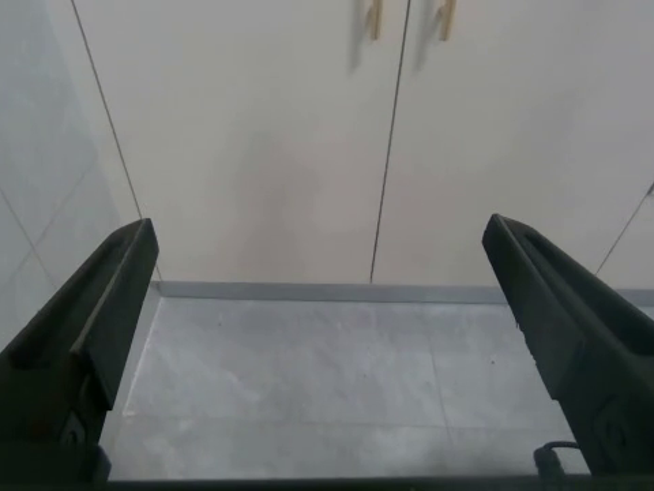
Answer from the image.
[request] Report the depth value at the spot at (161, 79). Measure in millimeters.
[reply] 585 millimeters
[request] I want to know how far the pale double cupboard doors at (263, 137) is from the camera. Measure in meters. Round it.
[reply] 0.65 meters
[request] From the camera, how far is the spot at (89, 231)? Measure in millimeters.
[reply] 636 millimeters
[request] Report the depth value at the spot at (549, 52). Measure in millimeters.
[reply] 589 millimeters
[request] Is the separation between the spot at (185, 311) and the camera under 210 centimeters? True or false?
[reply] true
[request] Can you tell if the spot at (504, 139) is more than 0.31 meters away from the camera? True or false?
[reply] true
